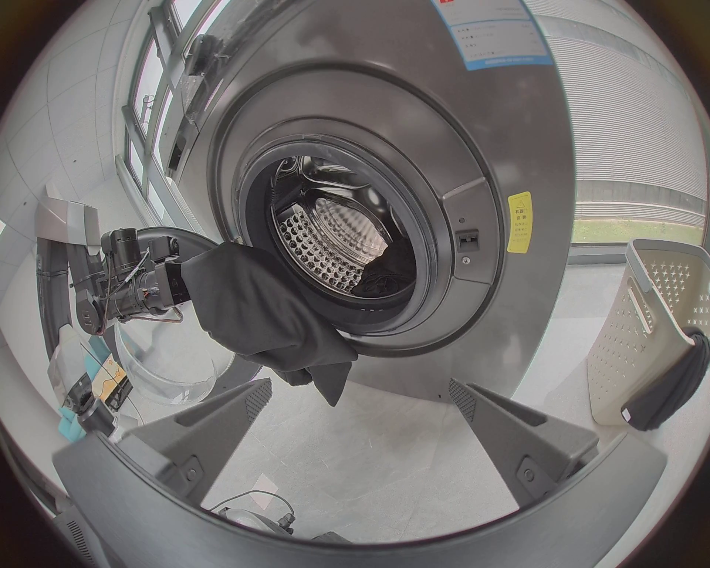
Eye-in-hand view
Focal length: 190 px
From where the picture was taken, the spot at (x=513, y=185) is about 11.1 cm away.
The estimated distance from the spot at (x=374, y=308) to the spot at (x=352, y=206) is 29.5 cm.
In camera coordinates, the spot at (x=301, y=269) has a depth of 42.3 cm.
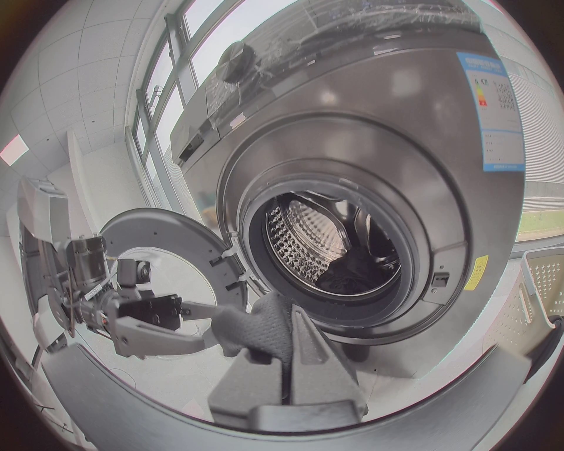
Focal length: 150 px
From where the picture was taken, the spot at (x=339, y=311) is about 31.1 cm away.
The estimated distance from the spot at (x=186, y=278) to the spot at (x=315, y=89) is 39.8 cm.
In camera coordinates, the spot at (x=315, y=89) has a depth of 11.8 cm.
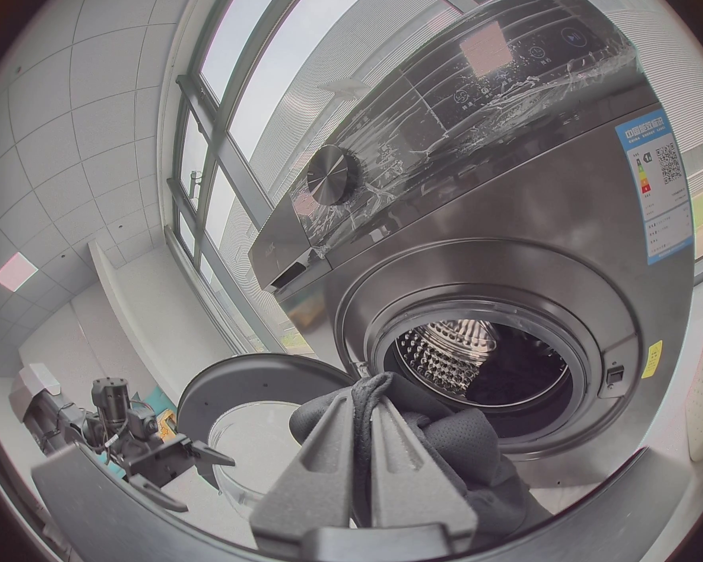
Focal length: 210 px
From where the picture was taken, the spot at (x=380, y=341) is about 29.6 cm away.
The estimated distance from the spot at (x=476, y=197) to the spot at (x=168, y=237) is 447.3 cm.
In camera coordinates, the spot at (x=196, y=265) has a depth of 312.7 cm.
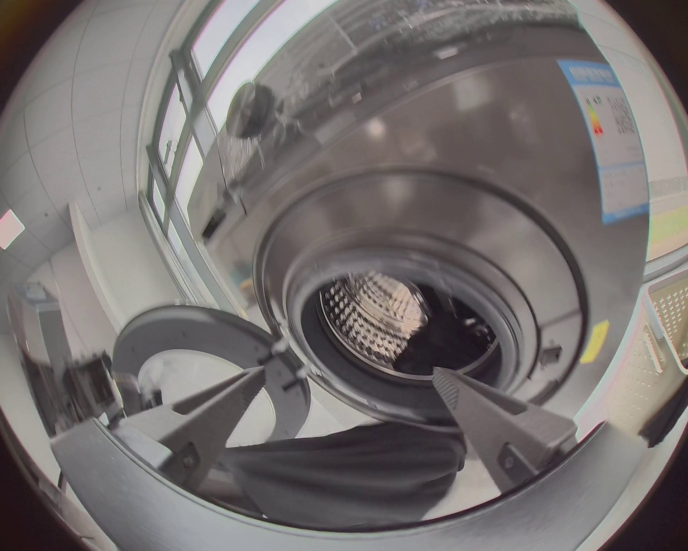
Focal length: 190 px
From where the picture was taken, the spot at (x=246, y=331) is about 29.0 cm away.
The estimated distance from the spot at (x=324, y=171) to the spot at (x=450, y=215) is 10.3 cm.
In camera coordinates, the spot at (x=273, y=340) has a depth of 32.2 cm.
